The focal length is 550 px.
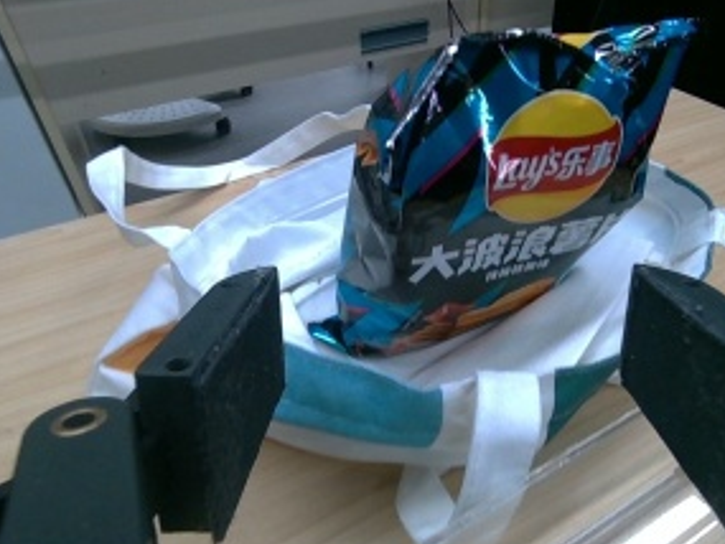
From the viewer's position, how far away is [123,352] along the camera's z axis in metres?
0.303

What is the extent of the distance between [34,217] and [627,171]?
1443 mm

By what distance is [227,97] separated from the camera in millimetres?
2108

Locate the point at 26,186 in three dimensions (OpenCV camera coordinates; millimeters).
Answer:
(-767, -195, 1309)

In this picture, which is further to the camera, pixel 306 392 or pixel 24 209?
pixel 24 209

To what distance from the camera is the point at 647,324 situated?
0.092 metres

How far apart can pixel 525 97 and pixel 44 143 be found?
134.4cm

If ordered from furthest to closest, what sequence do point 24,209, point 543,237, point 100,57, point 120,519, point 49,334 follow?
point 24,209, point 100,57, point 49,334, point 543,237, point 120,519

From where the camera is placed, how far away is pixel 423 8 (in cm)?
149.6

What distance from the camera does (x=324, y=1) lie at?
1.382 meters

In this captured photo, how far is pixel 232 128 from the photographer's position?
1907mm

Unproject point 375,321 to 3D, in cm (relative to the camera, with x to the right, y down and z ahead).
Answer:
(0.7, 2.6, 28.7)

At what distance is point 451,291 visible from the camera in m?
0.253

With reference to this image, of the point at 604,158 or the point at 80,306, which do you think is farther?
the point at 80,306

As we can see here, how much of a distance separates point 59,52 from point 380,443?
1314 millimetres

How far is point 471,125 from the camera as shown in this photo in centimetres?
19.8

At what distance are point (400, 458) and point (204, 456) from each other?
6.96 inches

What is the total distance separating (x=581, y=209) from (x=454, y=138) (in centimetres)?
7.3

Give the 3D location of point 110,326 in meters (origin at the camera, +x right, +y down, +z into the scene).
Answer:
(-0.165, 0.036, 0.374)

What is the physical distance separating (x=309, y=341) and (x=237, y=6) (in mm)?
1219

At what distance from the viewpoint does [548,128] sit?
202 mm

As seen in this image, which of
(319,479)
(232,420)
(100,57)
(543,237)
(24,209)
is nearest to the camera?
(232,420)

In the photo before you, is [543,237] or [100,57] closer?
[543,237]
